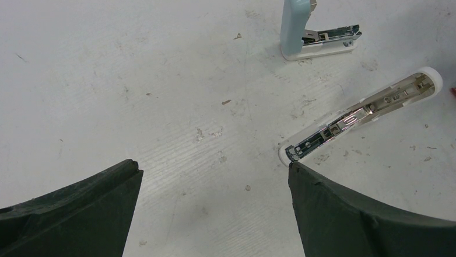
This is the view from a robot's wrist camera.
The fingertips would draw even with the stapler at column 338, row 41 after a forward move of 224 mm.
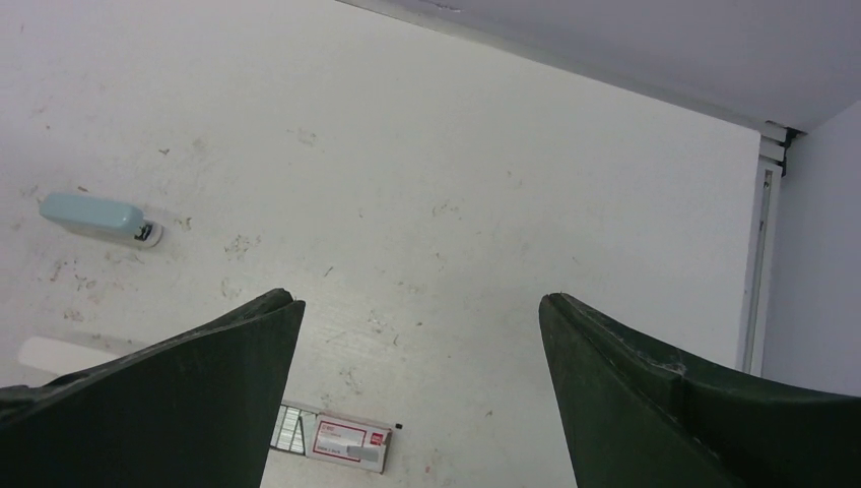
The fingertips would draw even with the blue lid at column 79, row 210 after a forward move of 214 mm.
